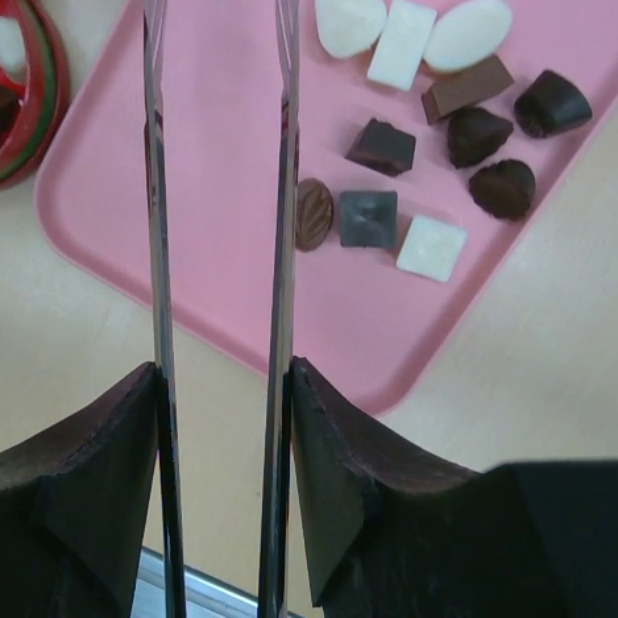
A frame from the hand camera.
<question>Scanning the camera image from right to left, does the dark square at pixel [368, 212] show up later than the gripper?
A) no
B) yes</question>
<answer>A</answer>
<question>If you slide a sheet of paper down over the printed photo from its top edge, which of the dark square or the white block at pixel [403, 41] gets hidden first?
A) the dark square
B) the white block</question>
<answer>B</answer>
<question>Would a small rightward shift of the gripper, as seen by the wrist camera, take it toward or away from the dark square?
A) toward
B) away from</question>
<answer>A</answer>
